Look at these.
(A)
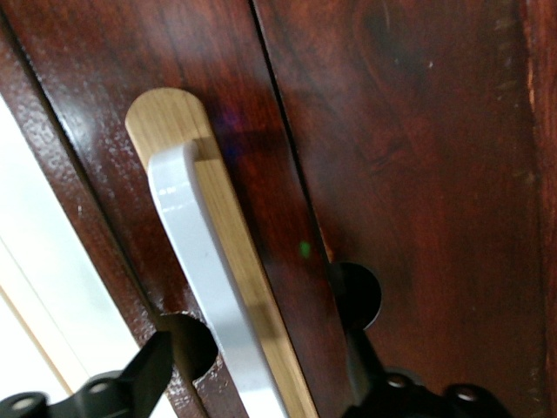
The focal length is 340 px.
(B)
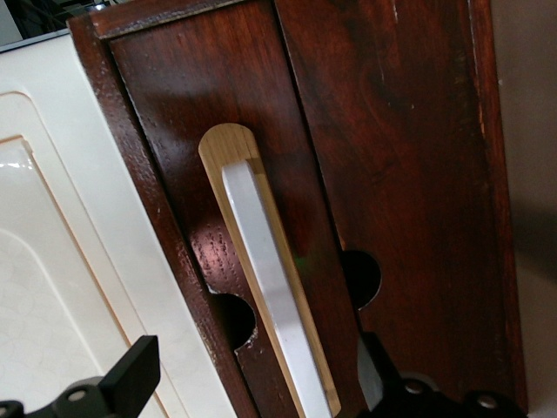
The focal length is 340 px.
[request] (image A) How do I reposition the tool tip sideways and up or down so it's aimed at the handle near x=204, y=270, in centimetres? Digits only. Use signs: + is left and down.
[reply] [1.4, -4.1]
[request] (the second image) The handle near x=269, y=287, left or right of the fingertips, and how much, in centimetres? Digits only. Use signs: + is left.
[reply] -0.6
